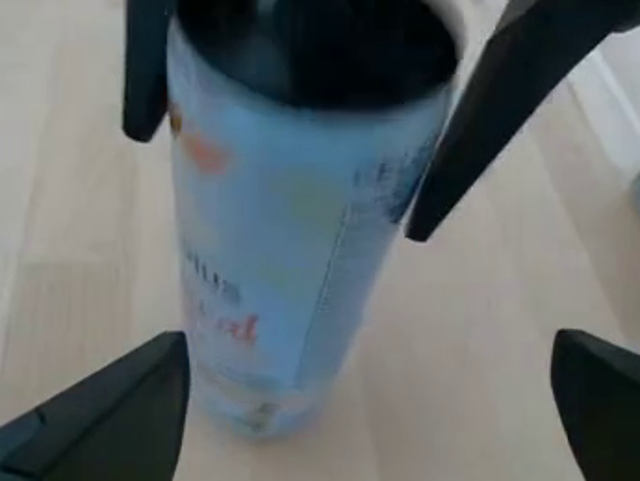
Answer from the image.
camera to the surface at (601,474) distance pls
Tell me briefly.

3.6 in.

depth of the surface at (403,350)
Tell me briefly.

Somewhere near 10.6 in.

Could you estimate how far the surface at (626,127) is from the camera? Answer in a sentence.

It's roughly 16.0 in from the lens.

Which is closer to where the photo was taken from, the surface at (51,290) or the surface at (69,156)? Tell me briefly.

Going with the surface at (51,290).

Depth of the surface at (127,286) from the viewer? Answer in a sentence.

The depth is 10.2 in.

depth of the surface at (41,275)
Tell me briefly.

10.0 in.

